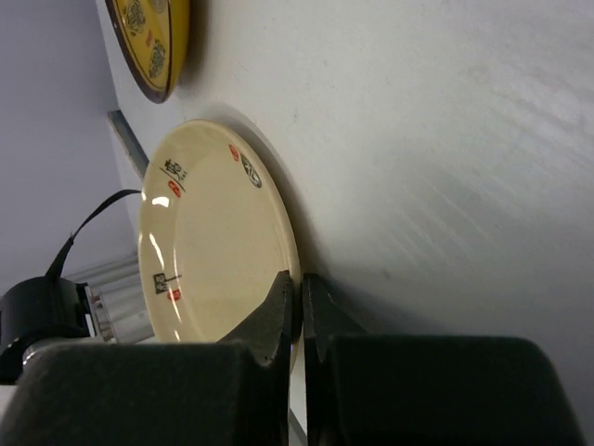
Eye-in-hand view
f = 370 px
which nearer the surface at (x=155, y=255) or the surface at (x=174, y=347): surface at (x=174, y=347)
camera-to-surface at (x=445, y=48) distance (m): 0.07
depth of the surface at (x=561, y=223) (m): 0.06
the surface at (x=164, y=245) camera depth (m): 0.25
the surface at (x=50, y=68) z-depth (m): 0.43
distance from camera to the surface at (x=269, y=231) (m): 0.16
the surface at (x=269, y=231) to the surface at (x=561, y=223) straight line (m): 0.11
